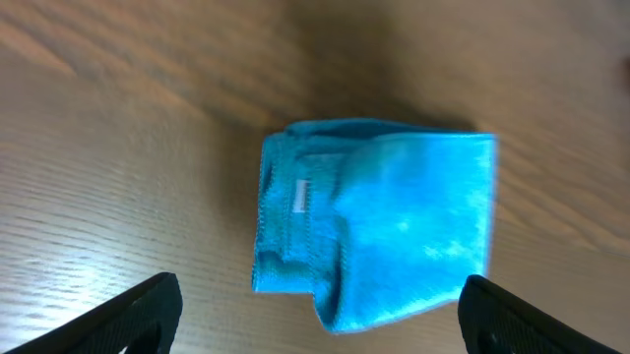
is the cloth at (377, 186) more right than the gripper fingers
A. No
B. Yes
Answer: B
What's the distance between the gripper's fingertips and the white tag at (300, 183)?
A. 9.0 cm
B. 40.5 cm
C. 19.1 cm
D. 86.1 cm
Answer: A
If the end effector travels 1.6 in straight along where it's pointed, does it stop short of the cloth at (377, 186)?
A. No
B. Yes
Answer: B
